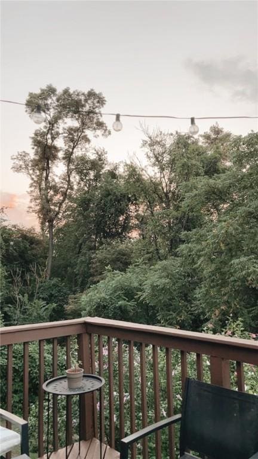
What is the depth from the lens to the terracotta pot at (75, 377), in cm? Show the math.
Edges: (74, 368), (74, 389)
Physical size parallel to the image plane ≈ 11.1 cm
Size in pixels = 389 − 368 = 21 px
Focal length ≈ 330 px
Distance = focal length × physical size ÷ size in pixels = 330 × 11.1 ÷ 21 = 174.4 cm
